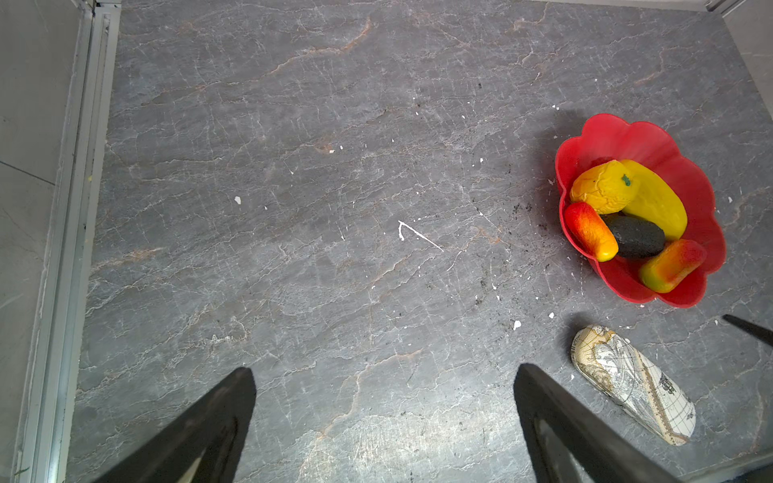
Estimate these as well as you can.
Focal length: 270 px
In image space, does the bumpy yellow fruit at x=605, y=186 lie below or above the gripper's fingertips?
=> The bumpy yellow fruit at x=605, y=186 appears above the gripper's fingertips in the picture.
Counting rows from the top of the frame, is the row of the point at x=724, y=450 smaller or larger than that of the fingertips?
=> The row number is larger for the point at x=724, y=450.
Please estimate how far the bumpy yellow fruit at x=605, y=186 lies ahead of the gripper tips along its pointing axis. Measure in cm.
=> Estimated 26.1 centimeters.
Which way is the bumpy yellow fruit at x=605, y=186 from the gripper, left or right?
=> I'm going with right.
